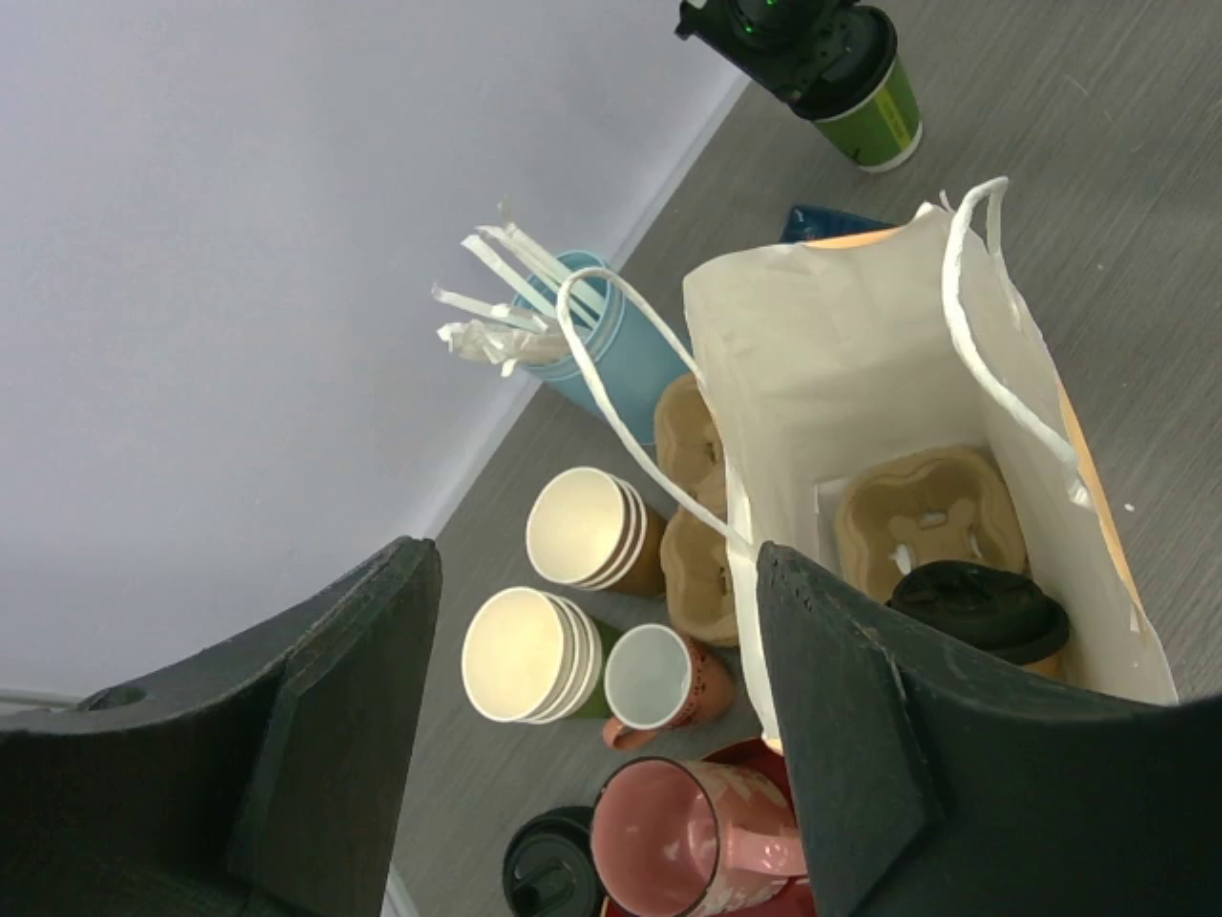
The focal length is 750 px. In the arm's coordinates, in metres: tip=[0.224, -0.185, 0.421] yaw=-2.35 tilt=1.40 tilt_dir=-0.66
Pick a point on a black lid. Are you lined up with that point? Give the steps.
Black lid: at (982, 606)
Going straight down, the gripper lands at: (987, 752)
Gap right in the image ≈ 0.031 m
Gap up in the image ≈ 0.054 m
Image right, in the arm's axes = (cos(yaw), sin(yaw)) = (cos(-2.35), sin(-2.35)) = (-0.703, -0.711)
Image up, in the arm's axes = (-sin(yaw), cos(yaw)) = (0.711, -0.703)
Move = gap right * image right + gap up * image up = 0.031 * (-0.703, -0.711) + 0.054 * (0.711, -0.703) = (0.017, -0.060) m
Target = tip + move = (0.224, -0.185) + (0.017, -0.060) = (0.241, -0.245) m
Distance to move = sqrt(0.017^2 + (-0.060)^2) = 0.062 m
Lined up (within 0.02 m)? 0.062 >= 0.02, so no
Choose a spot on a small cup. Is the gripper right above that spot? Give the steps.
Small cup: at (663, 682)
Going straight down, the gripper lands at: (987, 752)
Gap right in the image ≈ -0.180 m
Gap up in the image ≈ 0.051 m
Image right, in the arm's axes = (cos(yaw), sin(yaw)) = (cos(-2.35), sin(-2.35)) = (-0.703, -0.711)
Image up, in the arm's axes = (-sin(yaw), cos(yaw)) = (0.711, -0.703)
Move = gap right * image right + gap up * image up = -0.180 * (-0.703, -0.711) + 0.051 * (0.711, -0.703) = (0.163, 0.092) m
Target = tip + move = (0.224, -0.185) + (0.163, 0.092) = (0.387, -0.093) m
Distance to move = sqrt(0.163^2 + 0.092^2) = 0.187 m
Lined up (within 0.02 m)? 0.187 >= 0.02, so no
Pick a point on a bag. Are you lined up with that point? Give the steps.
Bag: at (860, 352)
Going straight down, the gripper lands at: (987, 752)
Gap right in the image ≈ 0.012 m (measured in the arm's xy plane; from this camera angle, the point appears left of the landing spot)
Gap up in the image ≈ 0.173 m
Image right, in the arm's axes = (cos(yaw), sin(yaw)) = (cos(-2.35), sin(-2.35)) = (-0.703, -0.711)
Image up, in the arm's axes = (-sin(yaw), cos(yaw)) = (0.711, -0.703)
Move = gap right * image right + gap up * image up = 0.012 * (-0.703, -0.711) + 0.173 * (0.711, -0.703) = (0.115, -0.130) m
Target = tip + move = (0.224, -0.185) + (0.115, -0.130) = (0.339, -0.315) m
Distance to move = sqrt(0.115^2 + (-0.130)^2) = 0.174 m
Lined up (within 0.02 m)? 0.174 >= 0.02, so no
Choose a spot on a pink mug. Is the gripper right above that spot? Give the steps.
Pink mug: at (694, 839)
Going straight down, the gripper lands at: (987, 752)
Gap right in the image ≈ -0.200 m
Gap up in the image ≈ -0.043 m
Image right, in the arm's axes = (cos(yaw), sin(yaw)) = (cos(-2.35), sin(-2.35)) = (-0.703, -0.711)
Image up, in the arm's axes = (-sin(yaw), cos(yaw)) = (0.711, -0.703)
Move = gap right * image right + gap up * image up = -0.200 * (-0.703, -0.711) + (-0.043) * (0.711, -0.703) = (0.110, 0.172) m
Target = tip + move = (0.224, -0.185) + (0.110, 0.172) = (0.334, -0.013) m
Distance to move = sqrt(0.110^2 + 0.172^2) = 0.204 m
Lined up (within 0.02 m)? 0.204 >= 0.02, so no
